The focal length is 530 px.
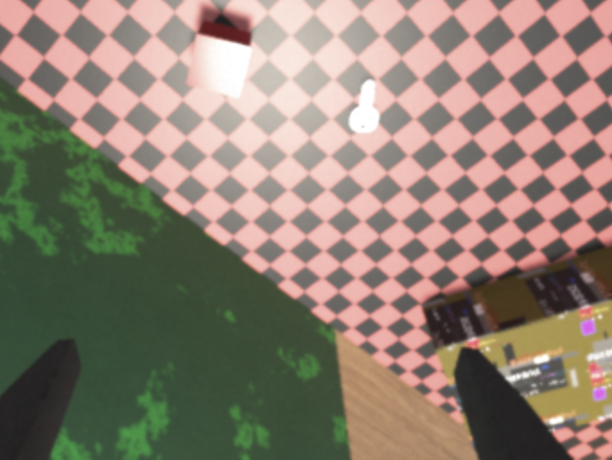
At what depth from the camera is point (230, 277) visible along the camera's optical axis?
107.3cm

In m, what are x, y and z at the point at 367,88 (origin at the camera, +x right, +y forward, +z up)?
(0.041, 0.356, 0.096)

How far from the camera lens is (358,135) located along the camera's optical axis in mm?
381

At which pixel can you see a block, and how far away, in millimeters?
[219,58], 309 millimeters

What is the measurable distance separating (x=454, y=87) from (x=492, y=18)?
0.161 ft

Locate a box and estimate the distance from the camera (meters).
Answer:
(587, 331), 0.435 meters

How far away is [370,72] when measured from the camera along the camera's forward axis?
13.89 inches

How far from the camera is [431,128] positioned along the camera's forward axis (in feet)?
1.248

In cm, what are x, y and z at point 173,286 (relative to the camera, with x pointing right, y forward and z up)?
(-22.9, 92.1, -9.4)

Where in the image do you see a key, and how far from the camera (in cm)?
(365, 110), 36.5 cm

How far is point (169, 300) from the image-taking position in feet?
2.929

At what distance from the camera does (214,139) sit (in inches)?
14.80

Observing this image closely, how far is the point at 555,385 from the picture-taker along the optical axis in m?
0.472

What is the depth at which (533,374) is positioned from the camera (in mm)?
463
